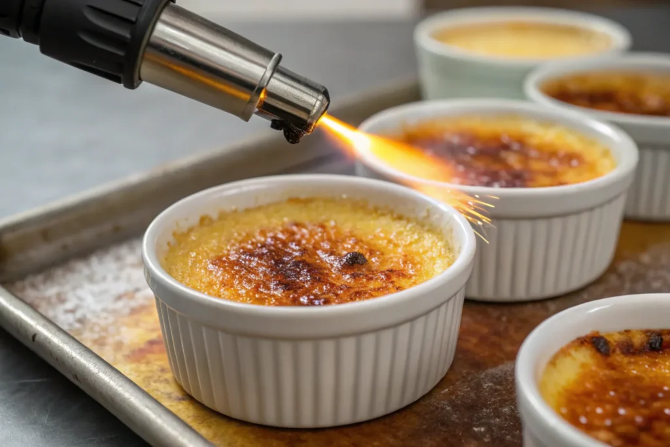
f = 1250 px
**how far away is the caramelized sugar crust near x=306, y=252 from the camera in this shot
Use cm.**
About 36.1 centimetres from the camera.

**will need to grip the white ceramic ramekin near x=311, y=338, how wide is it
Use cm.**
Best guess: 7.7 centimetres.

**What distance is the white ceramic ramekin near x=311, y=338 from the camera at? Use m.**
Maybe 0.314 metres.

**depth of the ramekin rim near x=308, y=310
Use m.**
The depth is 0.310 metres.

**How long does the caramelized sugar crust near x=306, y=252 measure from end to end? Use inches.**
Somewhere around 3.2 inches.

